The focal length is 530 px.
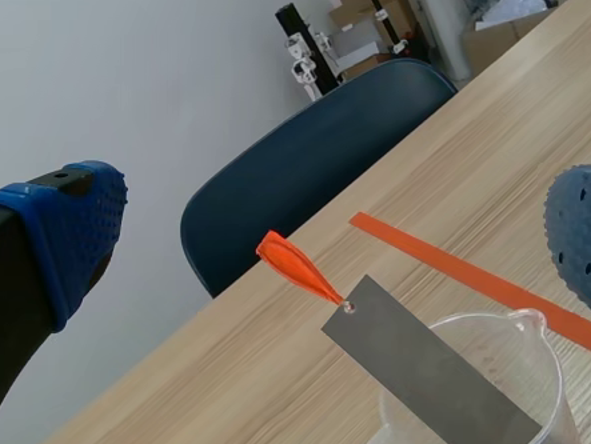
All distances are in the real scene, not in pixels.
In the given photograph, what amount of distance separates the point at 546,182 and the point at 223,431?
0.362 metres

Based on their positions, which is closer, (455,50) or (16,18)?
(16,18)

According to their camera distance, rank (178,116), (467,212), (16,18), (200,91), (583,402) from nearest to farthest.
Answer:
(583,402) → (467,212) → (16,18) → (178,116) → (200,91)

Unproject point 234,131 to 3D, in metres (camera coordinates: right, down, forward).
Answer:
(-0.197, -0.292, 1.668)

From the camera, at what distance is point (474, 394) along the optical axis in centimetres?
29.8

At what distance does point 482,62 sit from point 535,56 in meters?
1.773

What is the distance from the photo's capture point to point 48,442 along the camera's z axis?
1.889 feet

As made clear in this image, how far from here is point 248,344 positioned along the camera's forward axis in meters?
0.525

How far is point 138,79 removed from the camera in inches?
53.99

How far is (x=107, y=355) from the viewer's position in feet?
3.646

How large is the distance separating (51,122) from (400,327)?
107.3 centimetres

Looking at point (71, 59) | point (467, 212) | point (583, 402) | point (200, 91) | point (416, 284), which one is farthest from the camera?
point (200, 91)

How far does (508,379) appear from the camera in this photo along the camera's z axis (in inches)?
12.14

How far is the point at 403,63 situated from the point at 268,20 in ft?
4.682

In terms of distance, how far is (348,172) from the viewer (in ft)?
2.411

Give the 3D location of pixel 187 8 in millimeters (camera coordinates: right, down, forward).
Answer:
(-340, -674, 1608)

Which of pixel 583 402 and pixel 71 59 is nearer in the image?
pixel 583 402

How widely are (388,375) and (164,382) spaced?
33.0cm

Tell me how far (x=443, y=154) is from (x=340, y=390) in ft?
1.024

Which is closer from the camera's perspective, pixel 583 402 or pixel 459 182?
pixel 583 402

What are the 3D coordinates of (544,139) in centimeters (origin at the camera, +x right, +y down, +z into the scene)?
(25.3, -8.4, 53.0)

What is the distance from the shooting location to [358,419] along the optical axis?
39.2 centimetres

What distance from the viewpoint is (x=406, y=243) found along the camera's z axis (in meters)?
0.518
